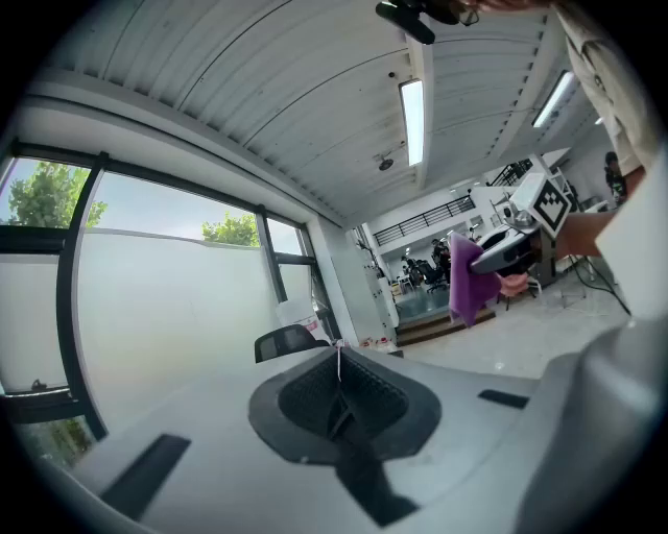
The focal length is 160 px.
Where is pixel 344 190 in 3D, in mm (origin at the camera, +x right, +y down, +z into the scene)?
(174, -1385, 2690)

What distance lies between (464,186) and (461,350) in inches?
325.04

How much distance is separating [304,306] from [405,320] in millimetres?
3103

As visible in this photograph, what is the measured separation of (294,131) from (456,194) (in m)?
8.277

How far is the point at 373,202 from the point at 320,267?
1984mm

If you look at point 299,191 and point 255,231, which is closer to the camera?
point 255,231

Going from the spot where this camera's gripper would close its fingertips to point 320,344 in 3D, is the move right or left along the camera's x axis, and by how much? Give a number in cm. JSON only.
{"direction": "left", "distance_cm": 9.7}

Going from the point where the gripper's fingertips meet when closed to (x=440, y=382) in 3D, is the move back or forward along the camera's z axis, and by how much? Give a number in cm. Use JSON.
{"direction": "back", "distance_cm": 5.5}

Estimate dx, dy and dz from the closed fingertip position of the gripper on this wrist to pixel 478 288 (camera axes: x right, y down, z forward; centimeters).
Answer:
(23.1, -1.7, 9.9)

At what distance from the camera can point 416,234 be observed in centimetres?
681.1

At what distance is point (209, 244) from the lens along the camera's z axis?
119.2cm

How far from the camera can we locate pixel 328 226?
2.971 meters

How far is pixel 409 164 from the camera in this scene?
5.909ft

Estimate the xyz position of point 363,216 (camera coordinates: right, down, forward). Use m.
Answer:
(0.654, -1.158, 3.508)

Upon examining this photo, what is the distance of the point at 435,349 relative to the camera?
6.492 ft

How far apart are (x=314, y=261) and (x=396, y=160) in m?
2.153

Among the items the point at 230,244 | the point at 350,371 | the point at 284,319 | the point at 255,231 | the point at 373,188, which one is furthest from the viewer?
the point at 373,188

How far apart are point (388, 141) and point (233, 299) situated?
265.0cm

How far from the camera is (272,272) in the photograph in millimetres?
1696

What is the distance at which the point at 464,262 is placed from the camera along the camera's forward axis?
8.47 inches

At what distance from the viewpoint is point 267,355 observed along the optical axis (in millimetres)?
741

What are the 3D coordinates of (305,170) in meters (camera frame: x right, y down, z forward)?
(-0.413, -1.322, 1.949)

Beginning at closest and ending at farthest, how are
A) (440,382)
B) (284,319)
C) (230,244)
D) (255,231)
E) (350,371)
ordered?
(440,382) → (350,371) → (284,319) → (230,244) → (255,231)

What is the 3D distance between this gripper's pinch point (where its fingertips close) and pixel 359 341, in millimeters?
2447

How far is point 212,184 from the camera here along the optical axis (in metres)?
1.241

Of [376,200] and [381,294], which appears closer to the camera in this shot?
[381,294]

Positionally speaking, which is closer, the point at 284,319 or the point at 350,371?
the point at 350,371
